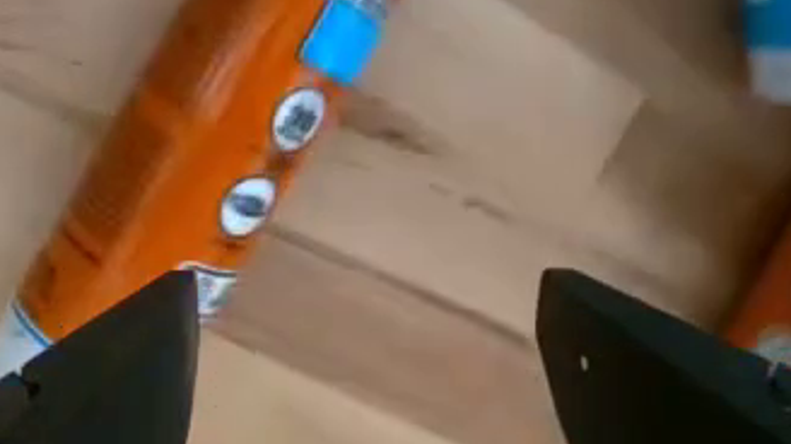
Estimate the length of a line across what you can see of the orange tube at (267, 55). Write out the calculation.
True size ≈ 4.3 cm
Opposite edges: (181, 6), (336, 95)
Size in pixels = sqrt((336 - 181)^2 + (95 - 6)^2) = 179 px
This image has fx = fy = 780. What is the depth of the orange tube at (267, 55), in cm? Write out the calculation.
Depth = focal length * true size / size in pixels = 780 * 4.3 / 179 = 18.7 cm
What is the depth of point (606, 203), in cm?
25.7
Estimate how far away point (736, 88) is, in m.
0.26
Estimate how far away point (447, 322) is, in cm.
25.5
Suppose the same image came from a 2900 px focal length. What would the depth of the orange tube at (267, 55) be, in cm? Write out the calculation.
Depth = focal length * true size / size in pixels = 2900 * 4.3 / 179 = 69.7 cm
